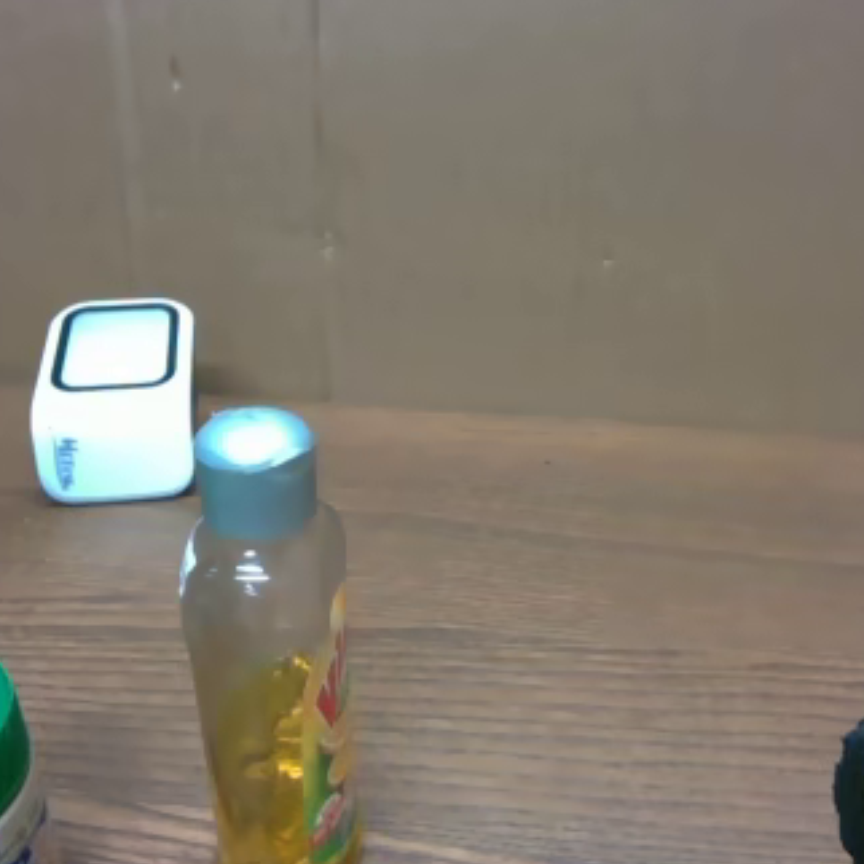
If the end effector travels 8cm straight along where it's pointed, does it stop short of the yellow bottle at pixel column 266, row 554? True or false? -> True
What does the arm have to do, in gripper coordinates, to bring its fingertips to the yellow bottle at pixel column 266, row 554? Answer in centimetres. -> Left by 4.1cm, down by 4.9cm, forward by 12.0cm
